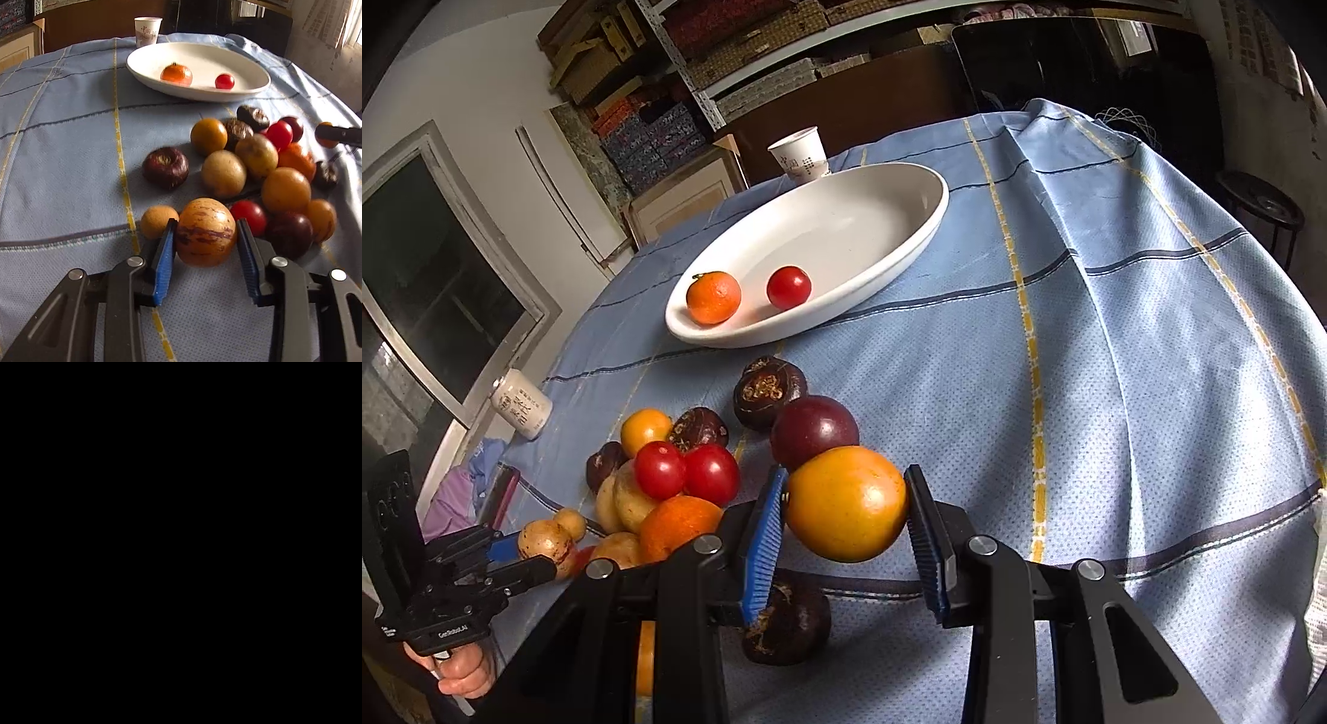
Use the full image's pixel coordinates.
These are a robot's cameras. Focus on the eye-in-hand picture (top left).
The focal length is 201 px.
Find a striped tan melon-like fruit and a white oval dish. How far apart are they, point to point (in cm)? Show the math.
Striped tan melon-like fruit: at (206, 232), depth ≈ 9.9 cm
White oval dish: at (242, 66), depth ≈ 37.7 cm
Difference in the image plane ≈ 27.0 cm
Depth difference = 37.7 − 9.9 = 27.8 cm
Straight-line distance = √(difference in the image plane² + depth difference²) = √(27.0² + 27.8²) = 38.8 cm
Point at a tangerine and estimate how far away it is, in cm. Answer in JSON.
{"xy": [176, 75], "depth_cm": 24.6}
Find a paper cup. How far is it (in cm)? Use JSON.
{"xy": [147, 32], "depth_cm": 38.9}
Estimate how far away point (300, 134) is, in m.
0.24
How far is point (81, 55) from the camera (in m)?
0.37
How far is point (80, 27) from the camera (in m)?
0.77
